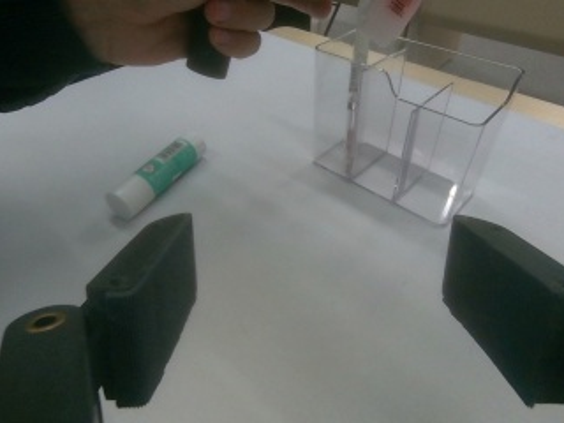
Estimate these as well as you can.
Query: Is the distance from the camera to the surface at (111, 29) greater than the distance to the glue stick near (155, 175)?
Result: no
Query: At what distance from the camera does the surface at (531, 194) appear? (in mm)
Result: around 307mm
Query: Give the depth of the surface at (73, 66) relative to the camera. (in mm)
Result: around 202mm
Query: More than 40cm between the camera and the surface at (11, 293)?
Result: no
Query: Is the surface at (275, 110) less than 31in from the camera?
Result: yes
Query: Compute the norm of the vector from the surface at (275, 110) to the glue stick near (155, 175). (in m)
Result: around 0.168m
